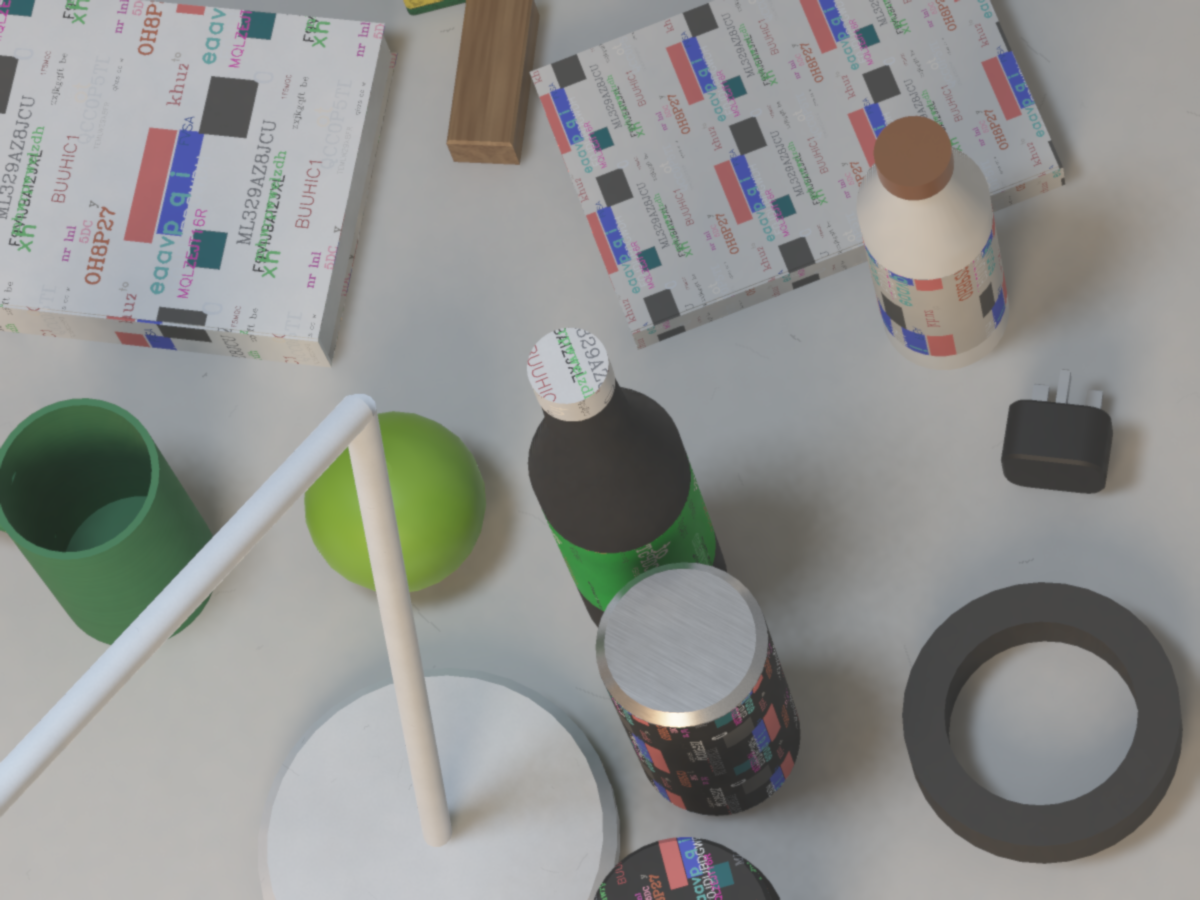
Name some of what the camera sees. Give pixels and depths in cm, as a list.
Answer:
- bottle [610, 473]: 178.4 cm
- can [699, 688]: 179.6 cm

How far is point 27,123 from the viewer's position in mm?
2034

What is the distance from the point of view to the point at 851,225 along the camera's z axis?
1.97 meters

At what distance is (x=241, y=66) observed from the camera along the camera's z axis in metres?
2.03

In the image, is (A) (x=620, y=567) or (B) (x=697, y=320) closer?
(A) (x=620, y=567)

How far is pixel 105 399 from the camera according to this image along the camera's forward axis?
2.01 meters

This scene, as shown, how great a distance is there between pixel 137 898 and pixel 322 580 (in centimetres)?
15.2

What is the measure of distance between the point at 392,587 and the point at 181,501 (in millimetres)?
228

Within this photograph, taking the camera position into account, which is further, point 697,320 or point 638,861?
point 697,320

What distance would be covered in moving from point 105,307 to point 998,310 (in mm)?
374

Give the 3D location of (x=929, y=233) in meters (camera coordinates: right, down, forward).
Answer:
(0.128, -0.084, 1.850)

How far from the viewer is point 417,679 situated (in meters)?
1.78

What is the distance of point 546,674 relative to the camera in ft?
6.36

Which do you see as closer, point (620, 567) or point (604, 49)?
point (620, 567)

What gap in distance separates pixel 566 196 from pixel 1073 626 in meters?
0.30

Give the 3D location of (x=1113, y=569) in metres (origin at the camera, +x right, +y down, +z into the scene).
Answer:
(0.207, 0.048, 1.919)

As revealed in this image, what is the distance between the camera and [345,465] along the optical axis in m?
1.91

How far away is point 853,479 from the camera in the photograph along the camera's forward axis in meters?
1.95
